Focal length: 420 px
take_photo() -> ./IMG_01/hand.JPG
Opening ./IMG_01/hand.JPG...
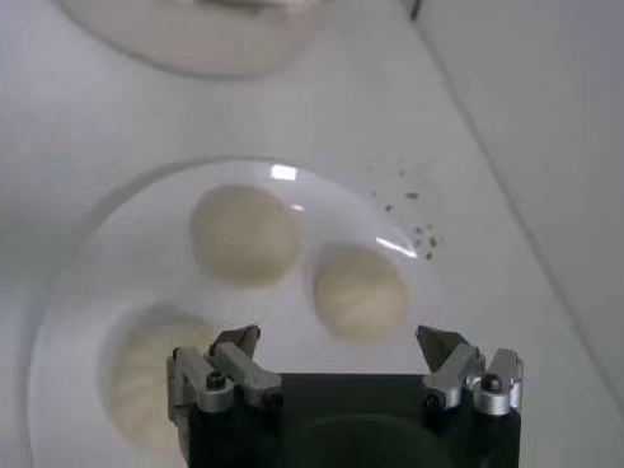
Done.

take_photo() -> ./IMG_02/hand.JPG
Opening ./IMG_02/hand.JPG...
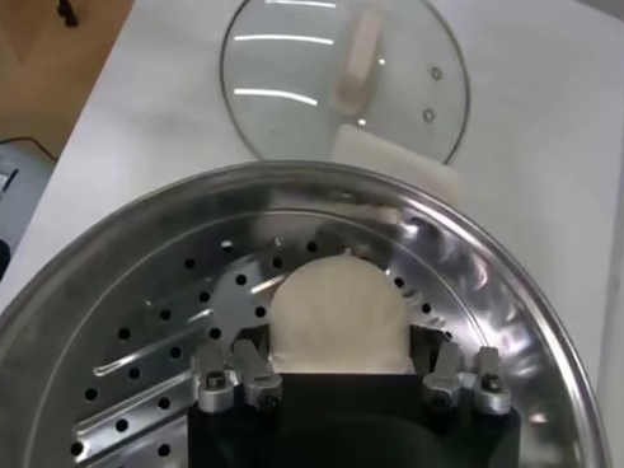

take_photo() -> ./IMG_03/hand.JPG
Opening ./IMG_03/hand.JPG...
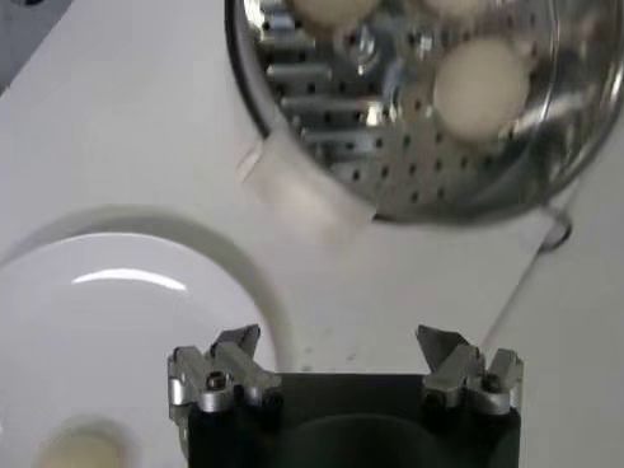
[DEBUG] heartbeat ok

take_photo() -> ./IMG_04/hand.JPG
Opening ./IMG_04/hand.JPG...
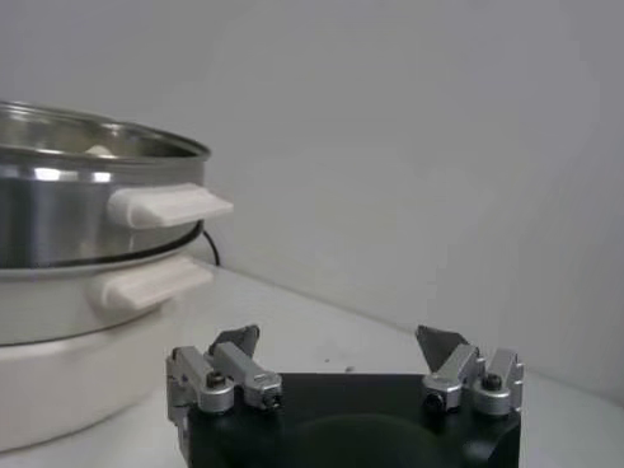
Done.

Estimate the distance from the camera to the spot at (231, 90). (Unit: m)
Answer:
0.655 m
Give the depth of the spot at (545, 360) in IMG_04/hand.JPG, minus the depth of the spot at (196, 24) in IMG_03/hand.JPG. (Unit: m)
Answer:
0.125 m
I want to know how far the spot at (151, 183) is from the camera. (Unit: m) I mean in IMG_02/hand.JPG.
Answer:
0.411 m
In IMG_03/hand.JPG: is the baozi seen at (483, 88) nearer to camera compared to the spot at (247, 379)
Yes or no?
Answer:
no
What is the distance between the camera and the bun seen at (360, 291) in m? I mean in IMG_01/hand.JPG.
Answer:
0.374 m
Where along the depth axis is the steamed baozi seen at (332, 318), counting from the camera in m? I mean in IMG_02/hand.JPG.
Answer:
0.217 m
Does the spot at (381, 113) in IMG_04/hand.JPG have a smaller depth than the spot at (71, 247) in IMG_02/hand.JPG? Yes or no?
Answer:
no
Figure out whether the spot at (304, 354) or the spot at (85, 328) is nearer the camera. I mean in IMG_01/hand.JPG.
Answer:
the spot at (85, 328)
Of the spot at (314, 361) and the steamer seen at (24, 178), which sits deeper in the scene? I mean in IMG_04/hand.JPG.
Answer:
the spot at (314, 361)
